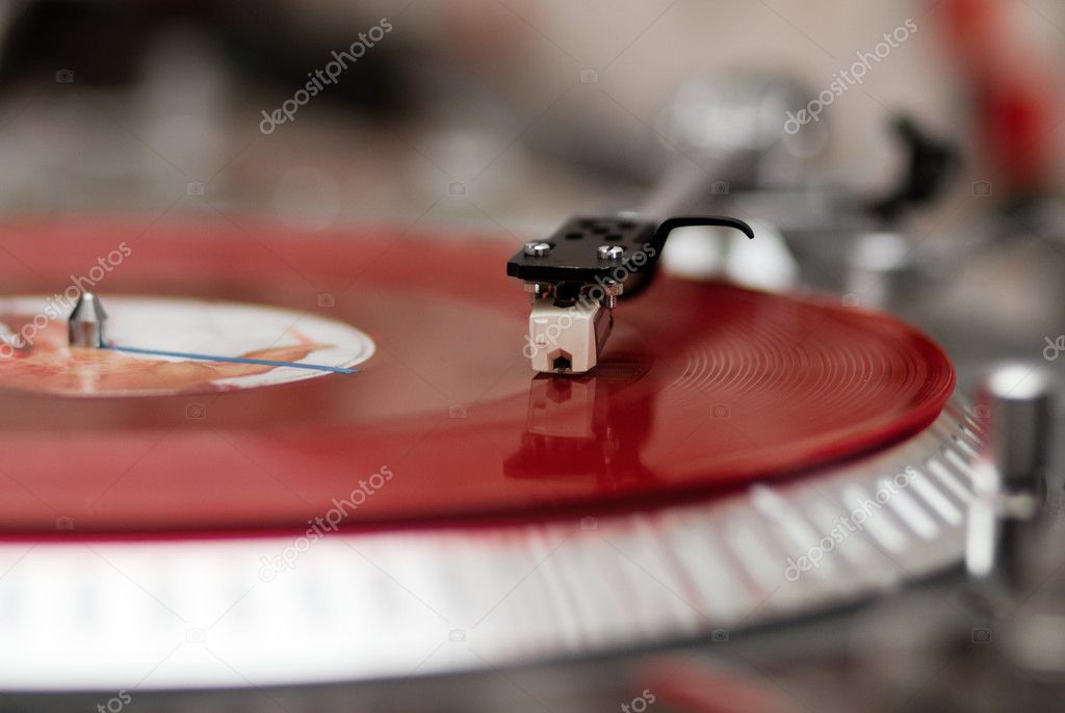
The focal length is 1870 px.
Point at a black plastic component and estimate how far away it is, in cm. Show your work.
Position in the image: (612, 233)
Endpoints: (507, 269), (742, 220)
Apparent size = √((742 − 507)² + (269 − 220)²) = 240 px
Physical size ≈ 4.1 cm
Depth = focal length × physical size / apparent size = 1870 × 4.1 / 240 = 31.9 cm
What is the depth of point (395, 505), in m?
0.26
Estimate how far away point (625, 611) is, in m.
0.25
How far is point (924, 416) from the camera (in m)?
0.31
